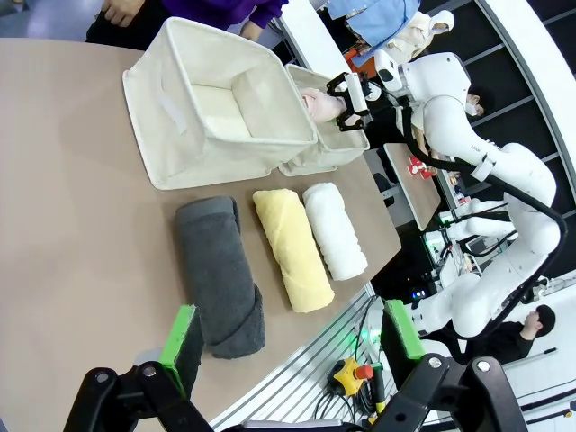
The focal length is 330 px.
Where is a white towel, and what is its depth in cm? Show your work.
Pixel: (333, 229)
Opposite edges: (316, 185), (351, 277)
Size in the image = sqrt((351 - 316)^2 + (277 - 185)^2) = 98 px
Real size: about 20.6 cm
Depth = focal length * real size / size in the image = 330 * 20.6 / 98 = 69.4 cm
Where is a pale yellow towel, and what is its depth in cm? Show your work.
Pixel: (290, 247)
Opposite edges: (273, 190), (317, 309)
Size in the image = sqrt((317 - 273)^2 + (309 - 190)^2) = 127 px
Real size: about 21.4 cm
Depth = focal length * real size / size in the image = 330 * 21.4 / 127 = 55.6 cm
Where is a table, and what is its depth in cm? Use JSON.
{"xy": [73, 226], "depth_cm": 32.1}
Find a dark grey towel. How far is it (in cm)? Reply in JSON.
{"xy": [218, 274], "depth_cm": 38.8}
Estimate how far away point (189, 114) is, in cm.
37.8
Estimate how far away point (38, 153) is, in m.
0.306
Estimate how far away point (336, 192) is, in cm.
69.2
